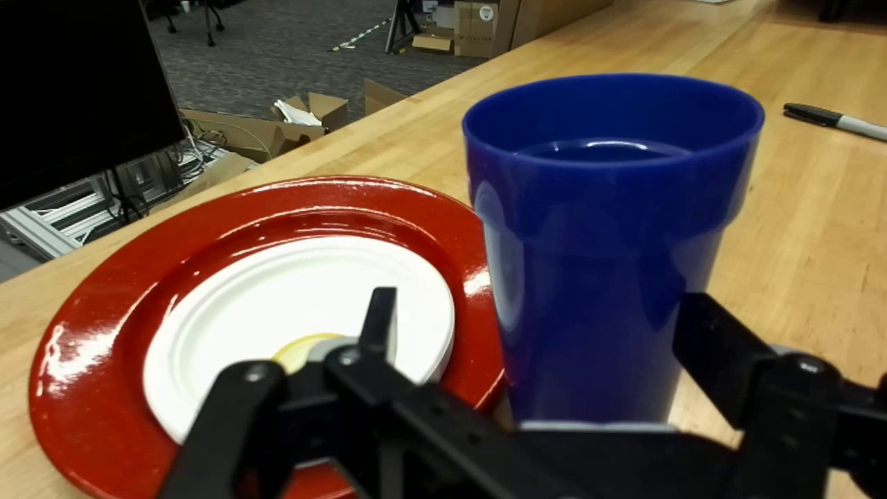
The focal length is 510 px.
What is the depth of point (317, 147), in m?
0.488
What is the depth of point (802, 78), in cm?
63.3
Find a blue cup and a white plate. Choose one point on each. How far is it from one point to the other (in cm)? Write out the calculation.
Blue cup: pixel (611, 170), depth ≈ 11.9 cm
White plate: pixel (287, 295), depth ≈ 29.7 cm
Difference in the image plane ≈ 13.8 cm
Depth difference = 29.7 − 11.9 = 17.8 cm
Distance = √(difference in the image plane² + depth difference²) = √(13.8² + 17.8²) = 22.5 cm
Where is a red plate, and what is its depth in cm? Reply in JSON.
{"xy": [109, 448], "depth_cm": 21.3}
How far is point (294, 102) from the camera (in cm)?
281.8
